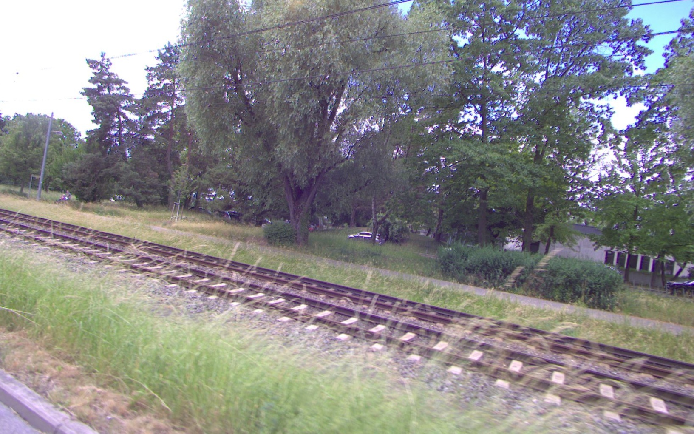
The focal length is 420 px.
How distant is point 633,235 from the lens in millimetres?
35381

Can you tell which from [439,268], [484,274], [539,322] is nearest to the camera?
[539,322]

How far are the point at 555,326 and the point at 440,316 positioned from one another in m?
4.39

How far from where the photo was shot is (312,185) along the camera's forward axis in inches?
1005

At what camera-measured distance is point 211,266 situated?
1384 cm

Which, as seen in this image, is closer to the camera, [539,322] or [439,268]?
[539,322]

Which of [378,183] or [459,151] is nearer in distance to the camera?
[459,151]

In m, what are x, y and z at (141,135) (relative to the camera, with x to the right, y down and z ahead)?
(-21.71, -8.28, 44.22)

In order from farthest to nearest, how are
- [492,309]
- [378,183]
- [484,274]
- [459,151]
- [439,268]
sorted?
[378,183] > [459,151] > [439,268] > [484,274] > [492,309]

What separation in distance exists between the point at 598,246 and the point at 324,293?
35526mm

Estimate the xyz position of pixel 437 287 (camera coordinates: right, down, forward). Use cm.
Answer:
(344, 258, 1592)

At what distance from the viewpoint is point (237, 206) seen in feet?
119

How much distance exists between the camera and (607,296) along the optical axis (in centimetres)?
1702

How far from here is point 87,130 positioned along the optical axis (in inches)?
1535

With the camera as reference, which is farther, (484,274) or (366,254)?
(366,254)

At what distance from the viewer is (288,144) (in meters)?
22.1

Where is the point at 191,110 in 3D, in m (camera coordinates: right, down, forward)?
(-8.99, -5.92, 24.27)

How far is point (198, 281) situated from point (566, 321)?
11.3 m

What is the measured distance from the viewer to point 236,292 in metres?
10.2

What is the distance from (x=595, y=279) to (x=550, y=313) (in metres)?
4.74

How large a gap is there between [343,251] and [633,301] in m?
15.4

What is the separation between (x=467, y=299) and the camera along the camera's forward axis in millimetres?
14784

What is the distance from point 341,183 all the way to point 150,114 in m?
28.7
